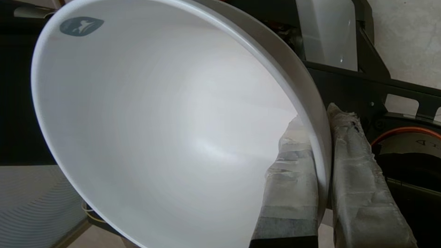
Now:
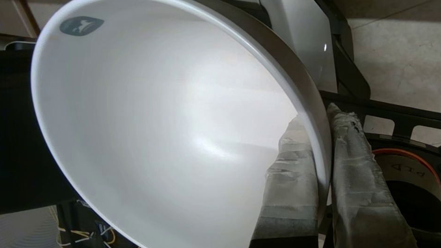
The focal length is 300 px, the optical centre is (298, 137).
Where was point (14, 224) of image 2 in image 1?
[27, 184]
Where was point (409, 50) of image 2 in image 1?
out of view
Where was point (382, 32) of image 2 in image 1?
out of view
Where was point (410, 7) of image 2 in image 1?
out of view
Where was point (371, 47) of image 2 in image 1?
out of view
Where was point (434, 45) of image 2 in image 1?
out of view
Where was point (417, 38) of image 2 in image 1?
out of view
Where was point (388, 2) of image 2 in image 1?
out of view
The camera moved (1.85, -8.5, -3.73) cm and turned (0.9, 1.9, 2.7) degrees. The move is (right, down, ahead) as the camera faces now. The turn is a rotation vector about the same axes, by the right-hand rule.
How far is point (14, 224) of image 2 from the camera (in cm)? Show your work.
Match in image 1: (27, 184)
Lens distortion: too large to triangulate
Depth by eye ≈ 110.7 cm
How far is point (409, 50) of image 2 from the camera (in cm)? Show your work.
Match in image 1: out of view, so can't triangulate
Depth by eye ≈ 63.7 cm
